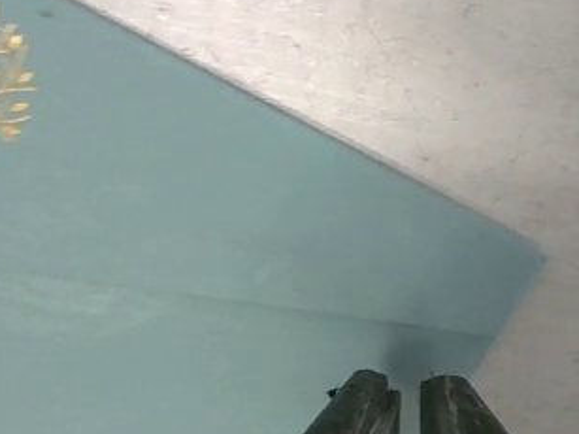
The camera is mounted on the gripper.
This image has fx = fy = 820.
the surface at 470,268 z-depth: 15.1 cm
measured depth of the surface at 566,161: 14.2 cm
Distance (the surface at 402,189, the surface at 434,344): 3.2 cm
